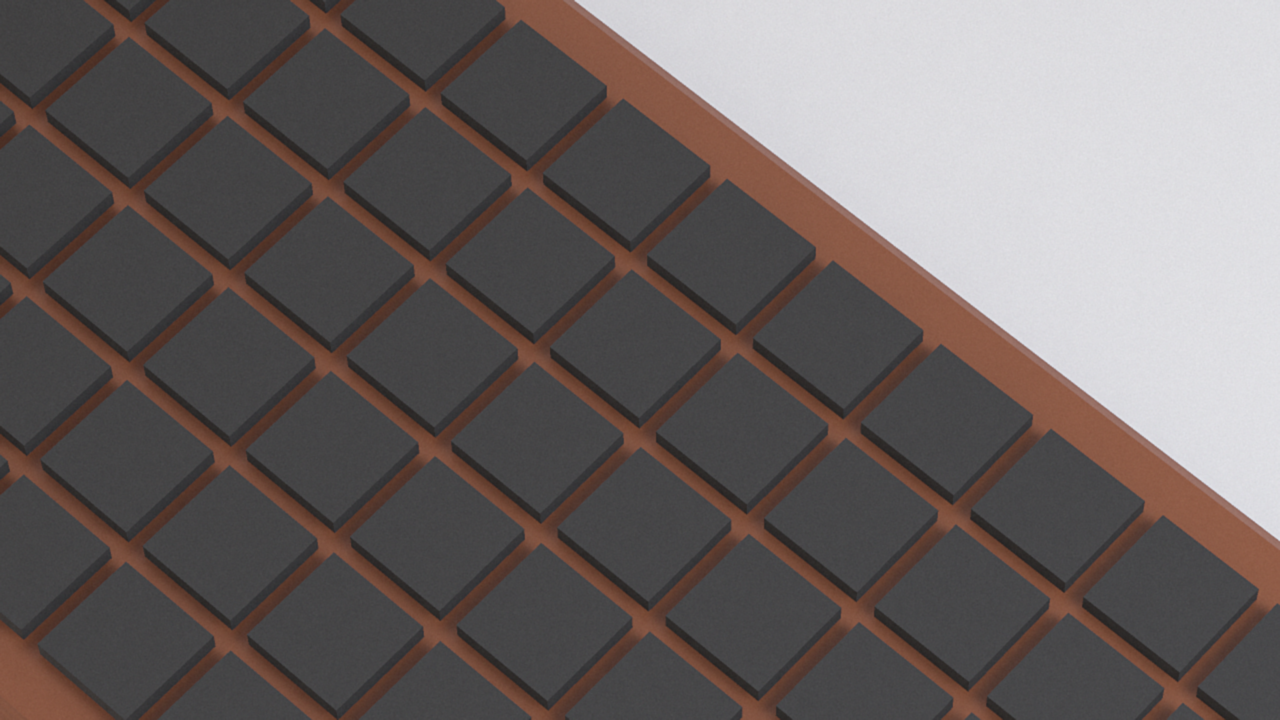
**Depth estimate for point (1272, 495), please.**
About 26.9 inches.

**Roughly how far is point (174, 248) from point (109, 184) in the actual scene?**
About 0.6 inches.

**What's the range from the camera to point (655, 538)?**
About 26.1 inches.

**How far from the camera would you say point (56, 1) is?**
About 27.7 inches.

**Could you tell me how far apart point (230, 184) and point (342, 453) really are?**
About 1.7 inches.

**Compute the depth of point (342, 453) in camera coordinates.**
About 26.3 inches.

